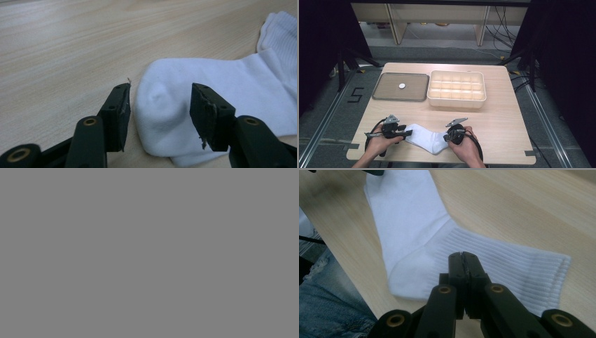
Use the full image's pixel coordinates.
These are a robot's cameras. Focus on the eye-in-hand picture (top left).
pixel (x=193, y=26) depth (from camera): 18 centimetres
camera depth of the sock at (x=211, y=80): 15 centimetres
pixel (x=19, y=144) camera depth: 10 centimetres
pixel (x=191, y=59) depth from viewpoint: 15 centimetres
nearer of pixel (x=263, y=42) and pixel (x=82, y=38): pixel (x=82, y=38)
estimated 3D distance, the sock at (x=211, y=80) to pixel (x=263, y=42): 11 centimetres
